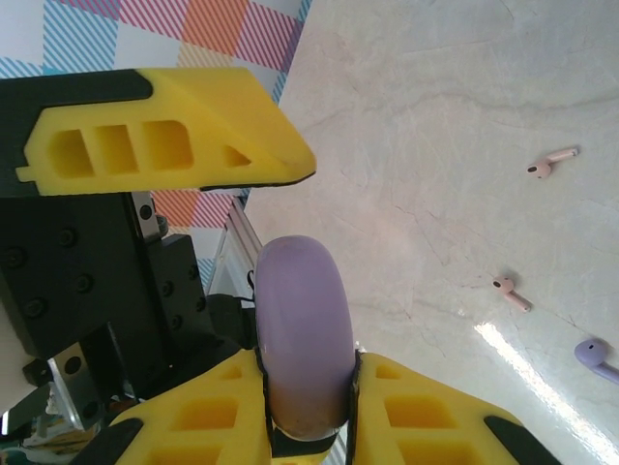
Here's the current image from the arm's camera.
Of the earbuds at x=545, y=167 and the spot at x=218, y=326, is the latter farther from the camera? Return a boolean. true
What's the distance to the table at x=435, y=97 from the camera position? 367 mm
Could you estimate how far the spot at x=207, y=405 is from the camera? 69 mm
So how far away from us is the spot at x=253, y=48 in this picture? 635 mm
How far does the camera sit from the spot at x=410, y=74? 396 mm
